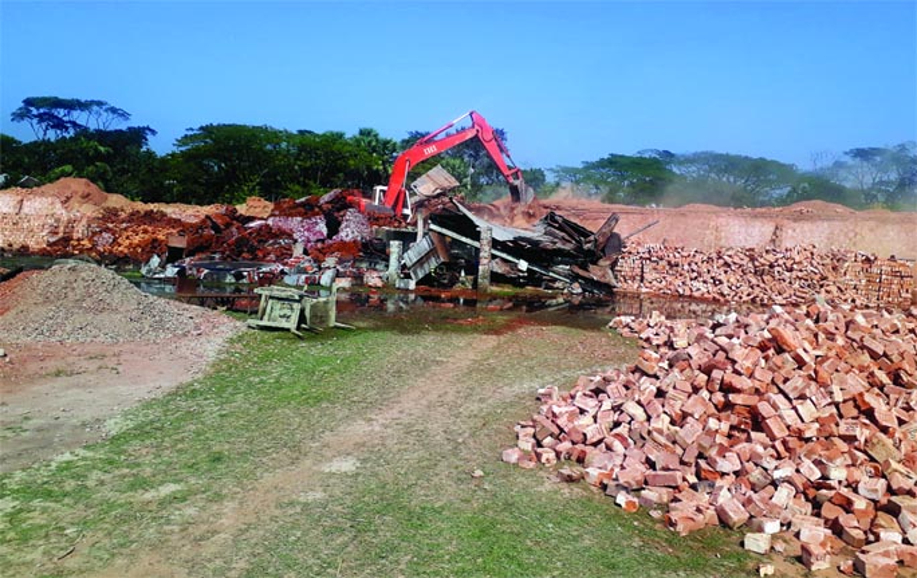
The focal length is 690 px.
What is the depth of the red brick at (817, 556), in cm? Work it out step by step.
Edges: (801, 556), (830, 556)
True size ≈ 19.1 cm
Apparent size = 830 − 801 = 29 px
Distance = focal length × true size ÷ apparent size = 690 × 19.1 ÷ 29 = 454.4 cm
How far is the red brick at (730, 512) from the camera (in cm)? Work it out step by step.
Edges: (722, 500), (741, 526)
True size ≈ 23.5 cm
Apparent size = √((741 − 722)² + (526 − 500)²) = 32 px
Distance = focal length × true size ÷ apparent size = 690 × 23.5 ÷ 32 = 506.7 cm
